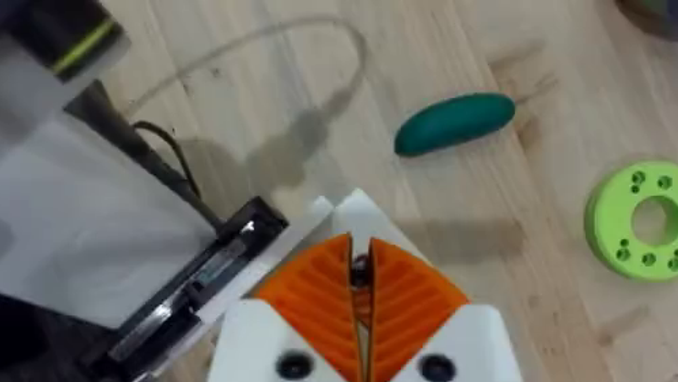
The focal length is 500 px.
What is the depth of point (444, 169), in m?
0.39
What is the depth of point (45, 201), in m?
0.15
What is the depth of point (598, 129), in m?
0.38
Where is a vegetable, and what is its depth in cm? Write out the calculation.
Location: (455, 124)
Opposite edges: (394, 141), (514, 101)
Size in the image = √((514 - 394)² + (141 - 101)²) = 126 px
Physical size ≈ 9.0 cm
Depth = focal length · physical size / size in the image = 500 · 9.0 / 126 = 35.7 cm
